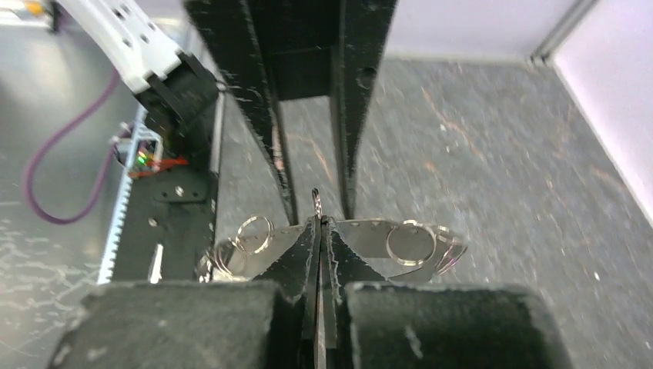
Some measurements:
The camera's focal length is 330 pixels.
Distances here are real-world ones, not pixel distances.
The straight-line distance between pixel [191, 33] and pixel [64, 276] is 46cm.
The additional distance from the camera to pixel [191, 33], beyond pixel [72, 138], is 14cm.
Relative to pixel [335, 250], pixel [569, 339] is further back by 34cm.
The camera is separated from pixel [191, 241] by 43cm.
Between pixel [55, 217] and pixel [569, 339], the distance is 69cm.
From where the picture was taken, pixel [64, 276] is about 39cm away.
